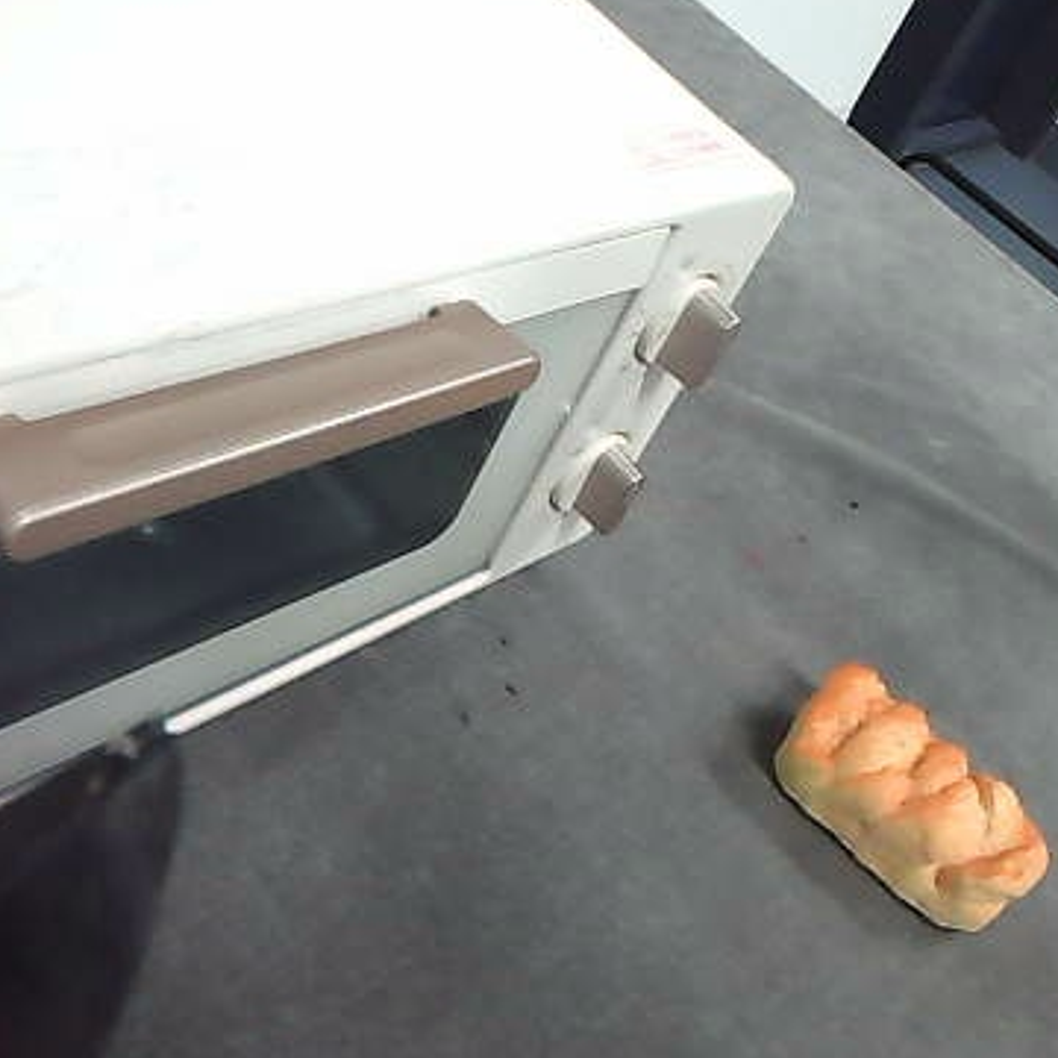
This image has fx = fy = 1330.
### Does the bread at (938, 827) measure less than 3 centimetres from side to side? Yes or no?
No.

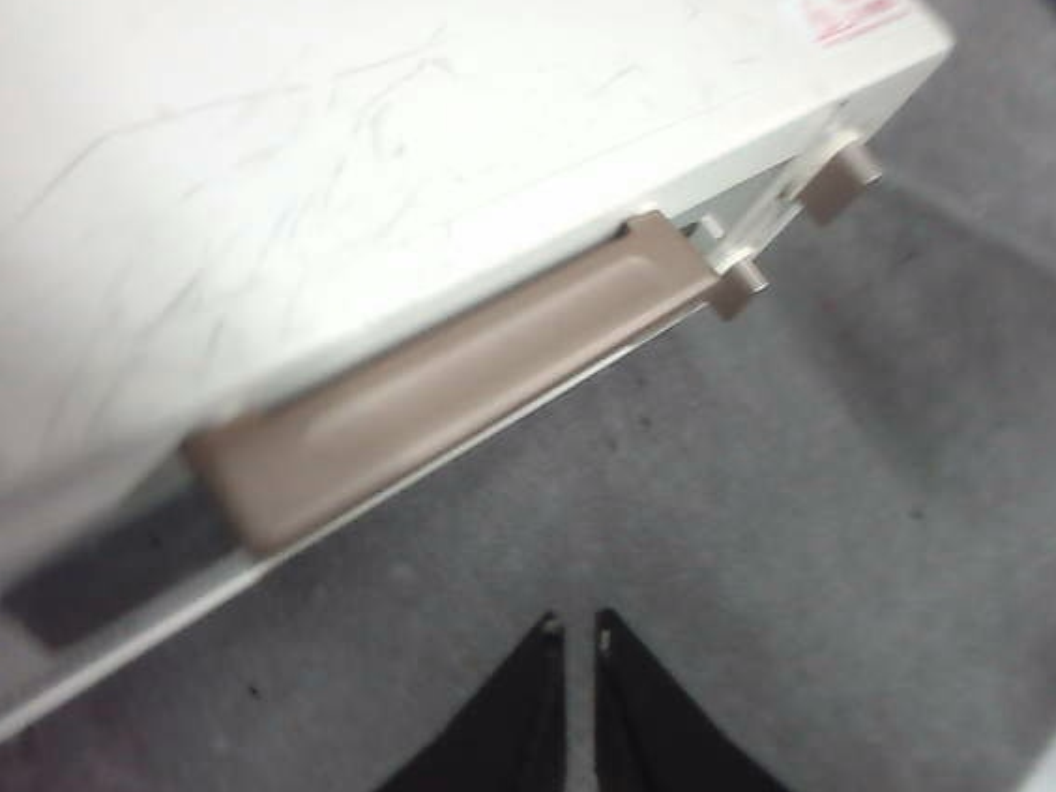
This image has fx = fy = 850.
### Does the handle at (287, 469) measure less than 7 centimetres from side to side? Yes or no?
Yes.

